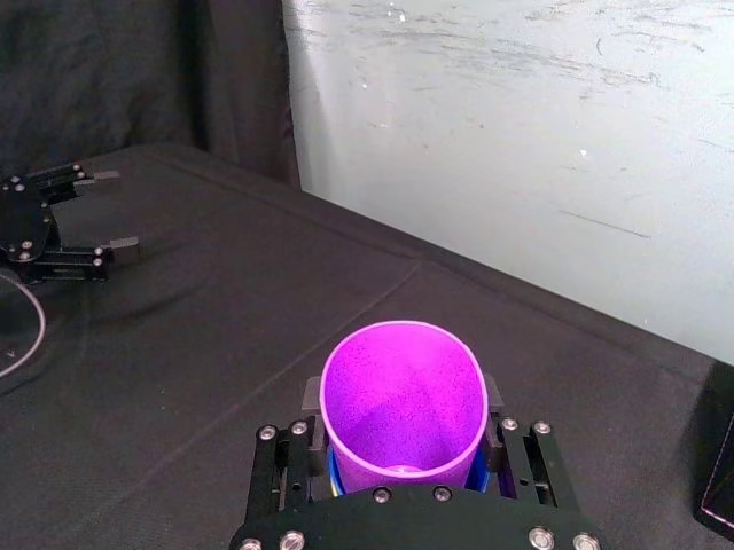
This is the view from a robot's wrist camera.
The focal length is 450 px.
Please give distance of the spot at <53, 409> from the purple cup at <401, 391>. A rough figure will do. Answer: About 27 cm.
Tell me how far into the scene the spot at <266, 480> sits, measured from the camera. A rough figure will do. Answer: 14 cm from the camera.
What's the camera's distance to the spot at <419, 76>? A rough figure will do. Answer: I'd estimate 72 cm.
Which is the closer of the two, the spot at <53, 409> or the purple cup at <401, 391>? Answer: The nearer one is the purple cup at <401, 391>.
